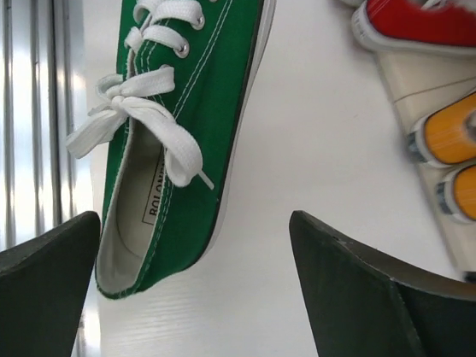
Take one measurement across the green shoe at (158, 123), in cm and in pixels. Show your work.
True span ≈ 7.1 cm
Edge pixels: (97, 108), (235, 142)
Span in pixels = √((235 − 97)² + (142 − 108)²) = 142 px
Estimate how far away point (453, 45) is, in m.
0.41
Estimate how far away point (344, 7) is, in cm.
46.0
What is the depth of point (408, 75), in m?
0.43
